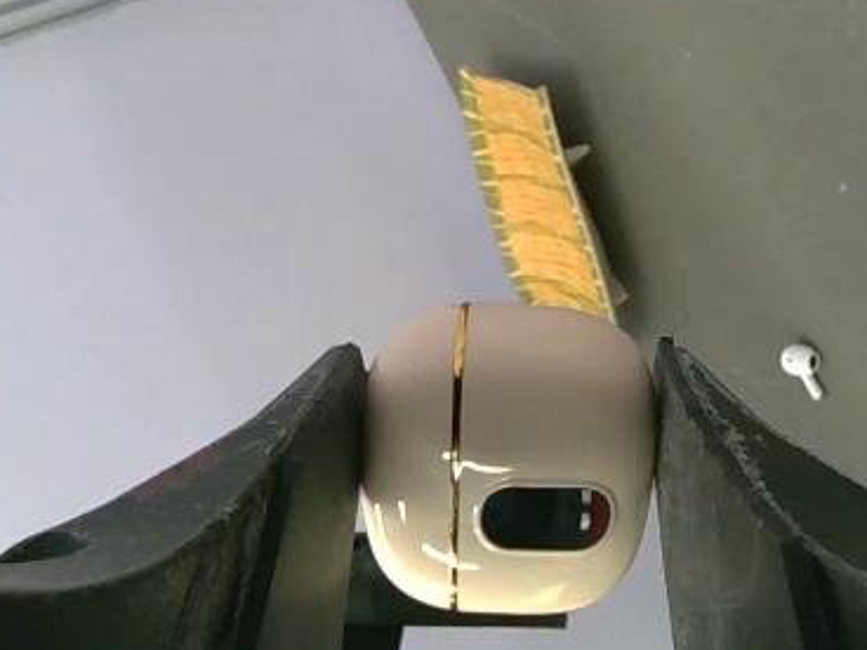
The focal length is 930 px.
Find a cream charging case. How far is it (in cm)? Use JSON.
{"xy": [503, 476], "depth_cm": 13.4}
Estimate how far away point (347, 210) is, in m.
0.791
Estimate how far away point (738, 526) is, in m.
0.087
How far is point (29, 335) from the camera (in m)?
0.709
